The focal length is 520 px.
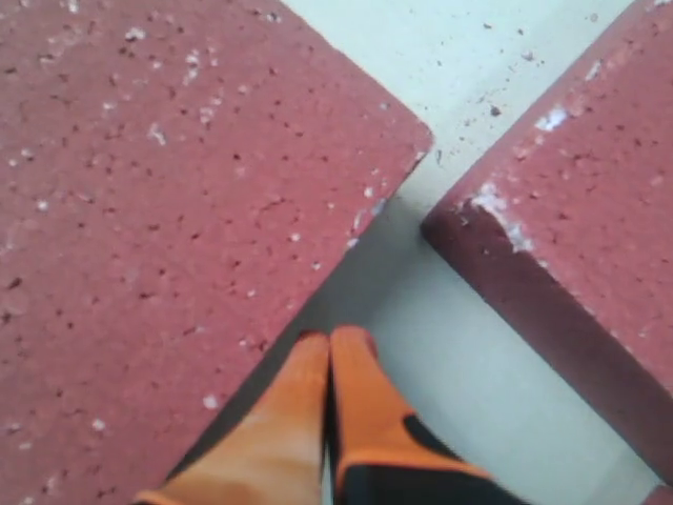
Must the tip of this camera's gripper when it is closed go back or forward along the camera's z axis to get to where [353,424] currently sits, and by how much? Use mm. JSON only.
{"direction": "back", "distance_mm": 41}

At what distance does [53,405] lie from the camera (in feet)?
0.315

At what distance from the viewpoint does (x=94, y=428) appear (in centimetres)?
9.7

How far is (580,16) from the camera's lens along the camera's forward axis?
0.184 metres

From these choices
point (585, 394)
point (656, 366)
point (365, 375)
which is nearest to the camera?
point (365, 375)

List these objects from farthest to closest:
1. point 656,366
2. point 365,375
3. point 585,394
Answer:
point 585,394 > point 656,366 > point 365,375

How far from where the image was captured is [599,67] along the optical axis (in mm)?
127

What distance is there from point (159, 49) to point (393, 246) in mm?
90

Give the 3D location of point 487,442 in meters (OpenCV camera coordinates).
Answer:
(0.046, 0.064, 0.157)

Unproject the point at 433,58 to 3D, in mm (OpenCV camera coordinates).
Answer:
(33, -58, 175)

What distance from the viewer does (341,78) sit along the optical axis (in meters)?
0.109

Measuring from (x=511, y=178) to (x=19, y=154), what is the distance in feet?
0.335

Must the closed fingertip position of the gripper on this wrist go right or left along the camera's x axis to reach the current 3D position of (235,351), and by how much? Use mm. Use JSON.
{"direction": "left", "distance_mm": 19}

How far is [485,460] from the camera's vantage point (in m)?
0.156

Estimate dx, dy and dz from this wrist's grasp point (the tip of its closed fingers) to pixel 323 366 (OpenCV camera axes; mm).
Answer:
(-2, -6, -23)

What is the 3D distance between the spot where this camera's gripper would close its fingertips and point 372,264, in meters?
0.048

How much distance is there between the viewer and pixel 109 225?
100 mm

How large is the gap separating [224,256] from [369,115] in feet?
0.138

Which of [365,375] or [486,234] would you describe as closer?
[365,375]

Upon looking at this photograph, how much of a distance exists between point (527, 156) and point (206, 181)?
7.3cm

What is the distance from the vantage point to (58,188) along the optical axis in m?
0.099

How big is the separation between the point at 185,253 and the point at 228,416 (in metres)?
0.069

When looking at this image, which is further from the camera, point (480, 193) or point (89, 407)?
point (480, 193)

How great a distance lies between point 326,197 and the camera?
0.107 meters

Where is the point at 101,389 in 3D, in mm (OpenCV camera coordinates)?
(-44, 30, 98)

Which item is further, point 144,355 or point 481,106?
point 481,106
